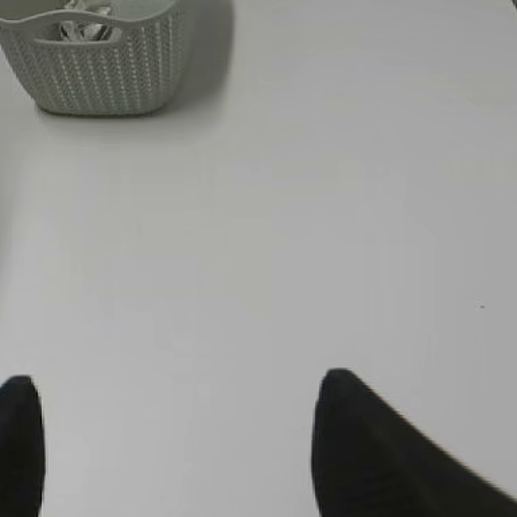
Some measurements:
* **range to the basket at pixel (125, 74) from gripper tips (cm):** 41.4
